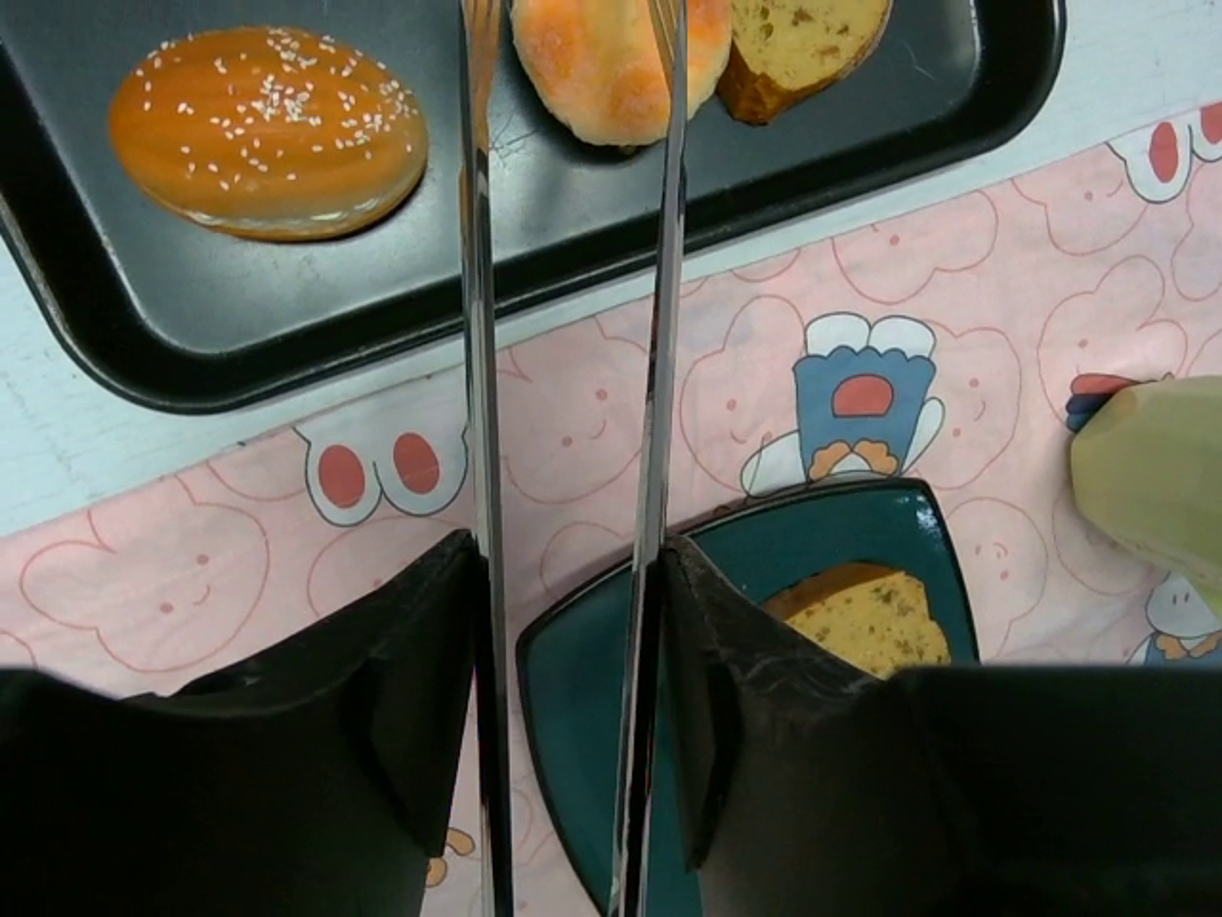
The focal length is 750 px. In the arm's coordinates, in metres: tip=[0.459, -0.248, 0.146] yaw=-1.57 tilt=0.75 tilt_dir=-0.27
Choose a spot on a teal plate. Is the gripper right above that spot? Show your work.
Teal plate: at (791, 535)
Going straight down, the gripper lands at: (499, 456)
Error right in the picture: about 0.107 m
Error up in the picture: about -0.031 m
Picture right, in the arm's axes = (cos(yaw), sin(yaw)) = (cos(-1.57), sin(-1.57)) = (0.001, -1.000)
Picture up, in the arm's axes = (-sin(yaw), cos(yaw)) = (1.000, 0.001)
Move = error right * picture right + error up * picture up = 0.107 * (0.001, -1.000) + (-0.031) * (1.000, 0.001) = (-0.031, -0.107) m
Goal = tip + move = (0.459, -0.248) + (-0.031, -0.107) = (0.428, -0.355) m
Distance to move = sqrt((-0.031)^2 + (-0.107)^2) = 0.111 m
Lined up (within 0.02 m)? 0.111 >= 0.02, so no
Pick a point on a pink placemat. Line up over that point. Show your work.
Pink placemat: at (1058, 281)
Going straight down, the gripper lands at: (499, 456)
Error right in the picture: about 0.228 m
Error up in the picture: about 0.066 m
Picture right, in the arm's axes = (cos(yaw), sin(yaw)) = (cos(-1.57), sin(-1.57)) = (0.001, -1.000)
Picture up, in the arm's axes = (-sin(yaw), cos(yaw)) = (1.000, 0.001)
Move = error right * picture right + error up * picture up = 0.228 * (0.001, -1.000) + 0.066 * (1.000, 0.001) = (0.066, -0.228) m
Goal = tip + move = (0.459, -0.248) + (0.066, -0.228) = (0.525, -0.476) m
Distance to move = sqrt(0.066^2 + (-0.228)^2) = 0.237 m
Lined up already (within 0.02 m)? 0.237 >= 0.02, so no
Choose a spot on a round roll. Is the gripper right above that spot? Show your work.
Round roll: at (264, 132)
Going straight down, the gripper lands at: (499, 456)
Error right in the picture: about -0.065 m
Error up in the picture: about 0.093 m
Picture right, in the arm's axes = (cos(yaw), sin(yaw)) = (cos(-1.57), sin(-1.57)) = (0.001, -1.000)
Picture up, in the arm's axes = (-sin(yaw), cos(yaw)) = (1.000, 0.001)
Move = error right * picture right + error up * picture up = -0.065 * (0.001, -1.000) + 0.093 * (1.000, 0.001) = (0.093, 0.065) m
Goal = tip + move = (0.459, -0.248) + (0.093, 0.065) = (0.552, -0.183) m
Distance to move = sqrt(0.093^2 + 0.065^2) = 0.113 m
Lined up (within 0.02 m)? 0.113 >= 0.02, so no
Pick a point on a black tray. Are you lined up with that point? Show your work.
Black tray: at (193, 319)
Going straight down, the gripper lands at: (499, 456)
Error right in the picture: about -0.097 m
Error up in the picture: about 0.047 m
Picture right, in the arm's axes = (cos(yaw), sin(yaw)) = (cos(-1.57), sin(-1.57)) = (0.001, -1.000)
Picture up, in the arm's axes = (-sin(yaw), cos(yaw)) = (1.000, 0.001)
Move = error right * picture right + error up * picture up = -0.097 * (0.001, -1.000) + 0.047 * (1.000, 0.001) = (0.047, 0.097) m
Goal = tip + move = (0.459, -0.248) + (0.047, 0.097) = (0.506, -0.151) m
Distance to move = sqrt(0.047^2 + 0.097^2) = 0.108 m
Lined up (within 0.02 m)? 0.108 >= 0.02, so no
